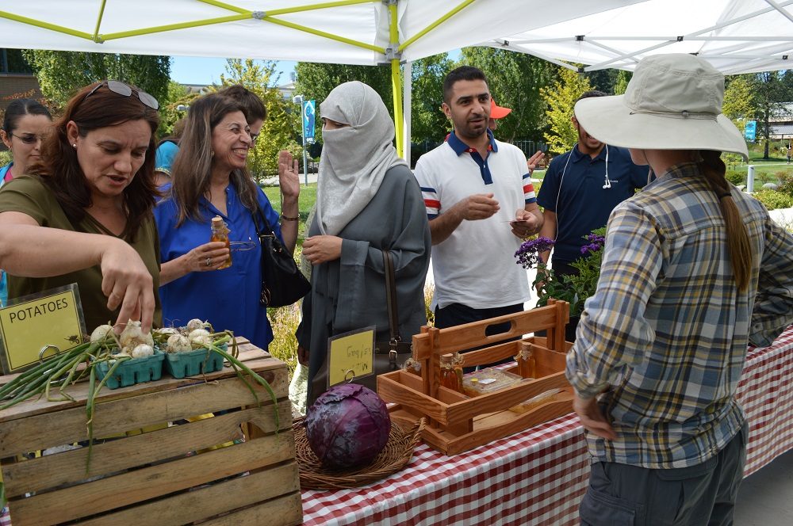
Query: Which is further off, the black handbag at 394,343 or the beige sun hat at 665,108? Answer in a sentence.
Result: Between the beige sun hat at 665,108 and the black handbag at 394,343, the one that lies farther from the camera is the black handbag.
